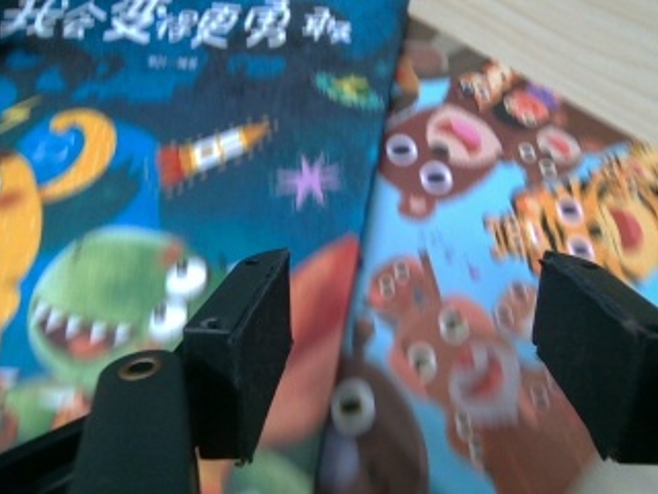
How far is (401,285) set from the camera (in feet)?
0.449

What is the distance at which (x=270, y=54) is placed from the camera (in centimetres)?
19.1

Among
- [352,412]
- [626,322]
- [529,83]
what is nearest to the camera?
[626,322]

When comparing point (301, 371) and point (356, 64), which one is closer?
point (301, 371)

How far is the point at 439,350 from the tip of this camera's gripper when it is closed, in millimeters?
29

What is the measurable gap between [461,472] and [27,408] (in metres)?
0.114

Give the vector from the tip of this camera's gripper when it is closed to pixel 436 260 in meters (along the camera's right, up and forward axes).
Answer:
(0.015, 0.002, 0.028)

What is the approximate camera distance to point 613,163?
0.490 ft

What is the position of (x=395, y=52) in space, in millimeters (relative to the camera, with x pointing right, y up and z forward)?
(29, 83, 188)

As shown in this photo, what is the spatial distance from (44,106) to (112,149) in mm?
44

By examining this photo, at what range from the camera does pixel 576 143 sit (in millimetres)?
156

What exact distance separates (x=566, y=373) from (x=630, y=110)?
0.587 feet

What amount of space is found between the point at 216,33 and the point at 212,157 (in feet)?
0.244

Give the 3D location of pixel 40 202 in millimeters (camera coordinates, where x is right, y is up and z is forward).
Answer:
(-98, 15, 161)

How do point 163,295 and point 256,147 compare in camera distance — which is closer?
point 163,295

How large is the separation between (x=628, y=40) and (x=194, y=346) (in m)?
0.271

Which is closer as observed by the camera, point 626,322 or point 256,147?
point 626,322

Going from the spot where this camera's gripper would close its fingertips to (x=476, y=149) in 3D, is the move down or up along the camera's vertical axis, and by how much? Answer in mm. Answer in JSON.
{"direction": "up", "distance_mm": 43}

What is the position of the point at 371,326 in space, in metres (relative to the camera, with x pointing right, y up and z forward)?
(0.013, -0.023, 0.132)

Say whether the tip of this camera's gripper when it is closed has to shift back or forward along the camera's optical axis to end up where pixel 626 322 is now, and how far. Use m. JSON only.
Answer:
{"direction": "back", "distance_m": 0.048}

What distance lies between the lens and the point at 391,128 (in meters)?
0.171

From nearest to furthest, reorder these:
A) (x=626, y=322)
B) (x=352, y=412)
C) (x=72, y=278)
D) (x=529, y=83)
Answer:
(x=626, y=322), (x=352, y=412), (x=72, y=278), (x=529, y=83)

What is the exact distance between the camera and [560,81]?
0.216 meters

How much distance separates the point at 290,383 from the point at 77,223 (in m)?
0.092

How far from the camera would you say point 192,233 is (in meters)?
0.146

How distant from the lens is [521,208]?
14.5cm

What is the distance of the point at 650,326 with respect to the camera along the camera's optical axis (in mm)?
60
